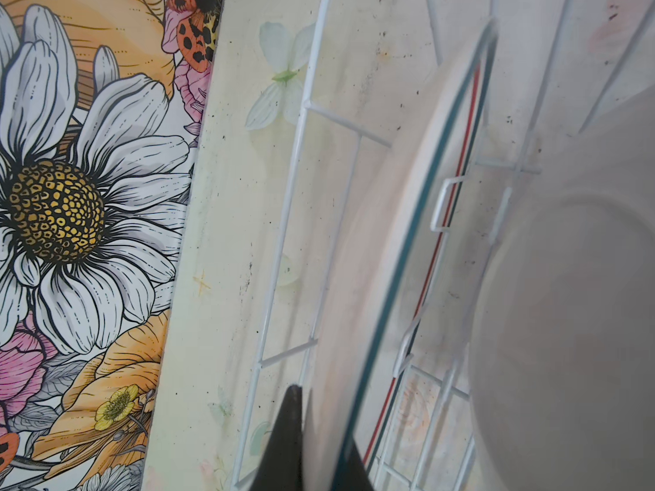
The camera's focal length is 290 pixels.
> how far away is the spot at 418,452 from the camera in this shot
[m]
around 0.251 m
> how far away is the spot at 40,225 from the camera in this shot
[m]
around 0.275 m
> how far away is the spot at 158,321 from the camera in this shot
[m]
around 0.432 m
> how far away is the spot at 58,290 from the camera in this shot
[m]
around 0.308 m
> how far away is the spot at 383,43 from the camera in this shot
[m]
around 0.244 m
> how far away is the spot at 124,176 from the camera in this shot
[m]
around 0.325 m
